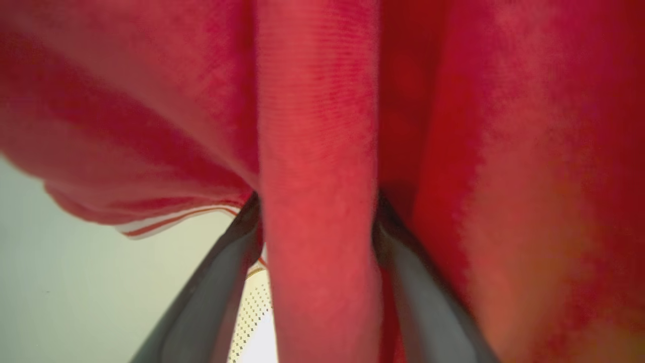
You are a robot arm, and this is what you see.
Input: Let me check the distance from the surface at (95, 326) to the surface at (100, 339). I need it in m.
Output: Roughly 0.042 m.
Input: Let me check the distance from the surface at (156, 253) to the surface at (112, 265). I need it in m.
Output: Roughly 0.129 m.
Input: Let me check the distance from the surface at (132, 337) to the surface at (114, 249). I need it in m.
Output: Roughly 0.284 m.
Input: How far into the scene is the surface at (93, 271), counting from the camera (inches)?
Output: Around 25.2 in.
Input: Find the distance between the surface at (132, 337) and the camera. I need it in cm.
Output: It's about 51.5 cm away.
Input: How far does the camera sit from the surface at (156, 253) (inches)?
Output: It's 26.0 in away.
